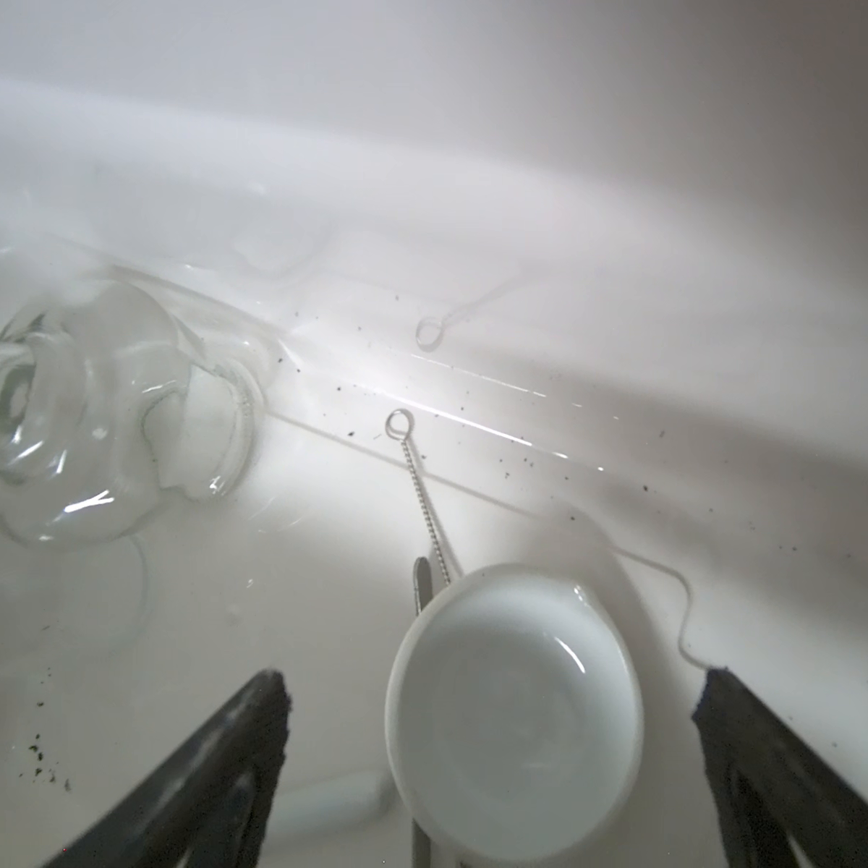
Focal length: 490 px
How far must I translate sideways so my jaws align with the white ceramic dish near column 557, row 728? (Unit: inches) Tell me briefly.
0.8 in right, approximately.
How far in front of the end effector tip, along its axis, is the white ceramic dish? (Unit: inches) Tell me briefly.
1.1 in in the pointing direction.
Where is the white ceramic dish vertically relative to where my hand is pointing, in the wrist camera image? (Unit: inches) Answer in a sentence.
You need 1.9 in down.
